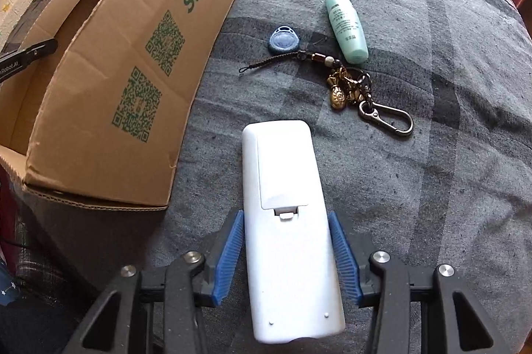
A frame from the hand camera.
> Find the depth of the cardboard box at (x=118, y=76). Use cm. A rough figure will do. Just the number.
8
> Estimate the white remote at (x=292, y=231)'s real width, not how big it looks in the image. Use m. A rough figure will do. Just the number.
0.04
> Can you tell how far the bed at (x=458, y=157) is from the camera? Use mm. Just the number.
144
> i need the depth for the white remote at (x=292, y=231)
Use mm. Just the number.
109
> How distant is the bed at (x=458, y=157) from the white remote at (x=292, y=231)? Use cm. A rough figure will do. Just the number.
14
